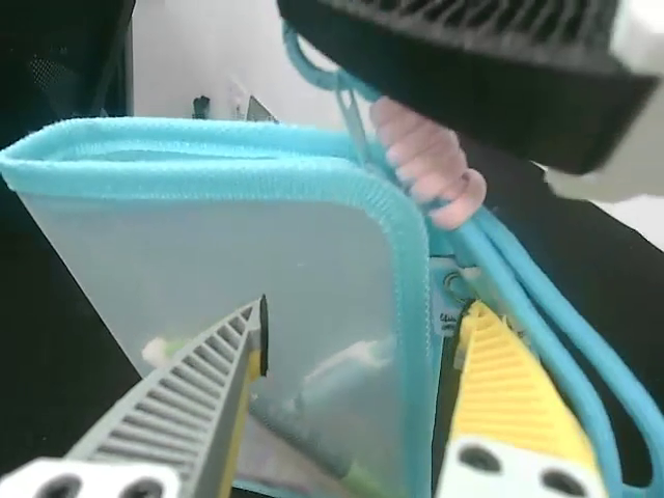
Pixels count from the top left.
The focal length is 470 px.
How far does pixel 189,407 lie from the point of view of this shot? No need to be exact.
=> 10 centimetres
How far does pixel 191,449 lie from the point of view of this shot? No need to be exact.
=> 9 centimetres
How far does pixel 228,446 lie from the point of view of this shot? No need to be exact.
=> 11 centimetres
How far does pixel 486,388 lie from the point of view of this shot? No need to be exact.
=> 9 centimetres
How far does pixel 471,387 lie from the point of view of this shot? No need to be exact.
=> 9 centimetres
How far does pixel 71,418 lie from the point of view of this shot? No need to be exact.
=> 31 centimetres
